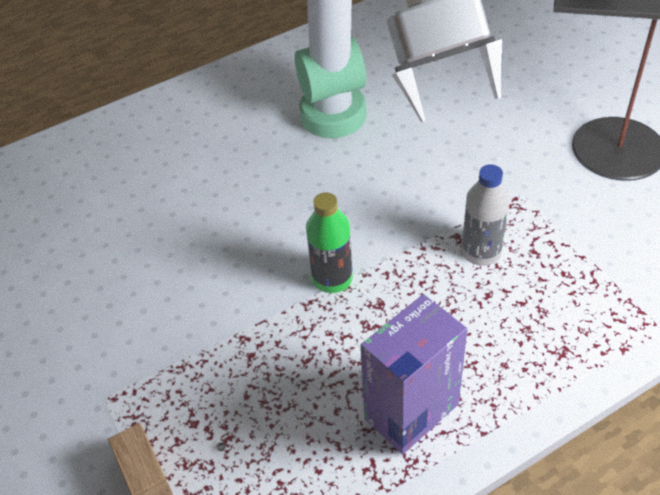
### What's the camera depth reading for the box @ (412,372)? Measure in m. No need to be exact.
That's 0.85 metres.

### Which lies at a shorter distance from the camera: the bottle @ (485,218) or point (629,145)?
the bottle @ (485,218)

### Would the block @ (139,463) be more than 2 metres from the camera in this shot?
No.

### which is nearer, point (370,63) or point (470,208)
That's point (470,208).

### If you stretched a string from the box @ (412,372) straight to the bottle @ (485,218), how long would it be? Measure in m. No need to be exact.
Looks like 0.30 metres.

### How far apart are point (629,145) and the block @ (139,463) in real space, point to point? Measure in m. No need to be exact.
approx 0.85 metres

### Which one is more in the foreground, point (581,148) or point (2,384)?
Point (2,384).

